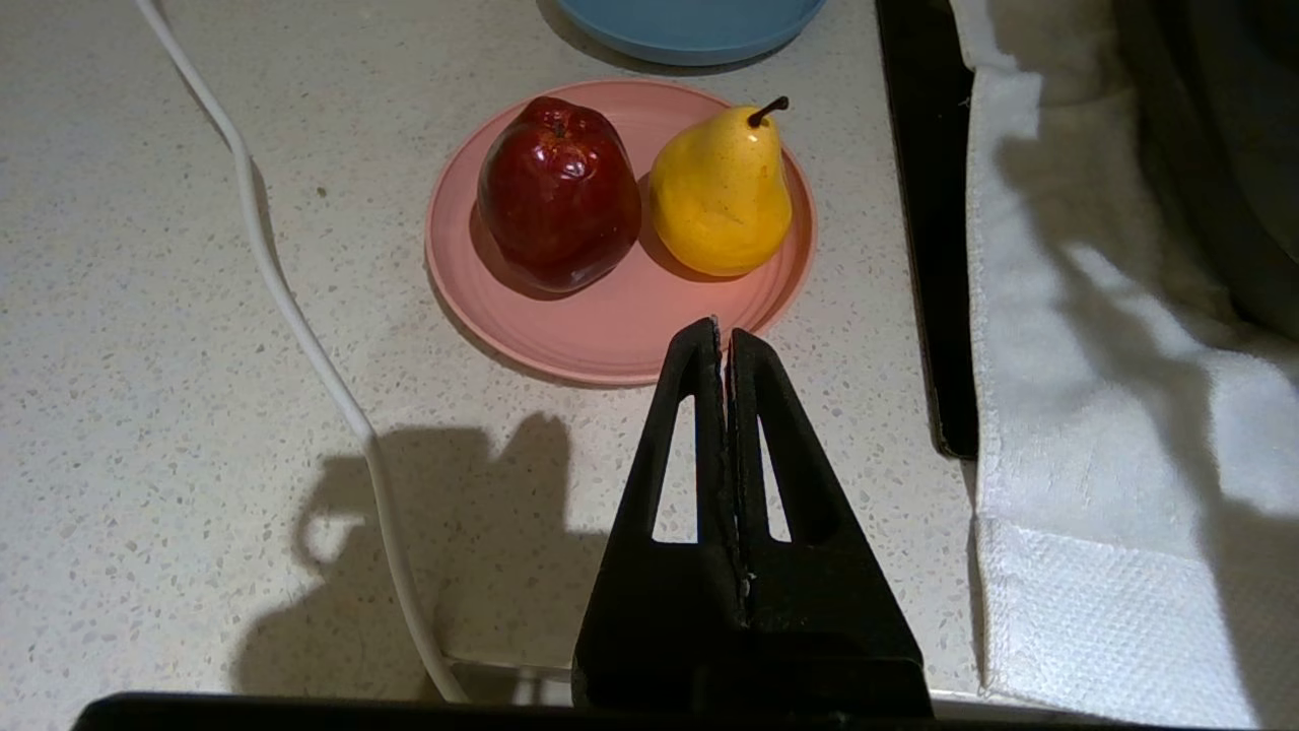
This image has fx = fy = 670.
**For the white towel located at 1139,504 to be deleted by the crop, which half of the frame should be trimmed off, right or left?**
Right.

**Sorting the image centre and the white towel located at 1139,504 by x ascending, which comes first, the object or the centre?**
The centre.

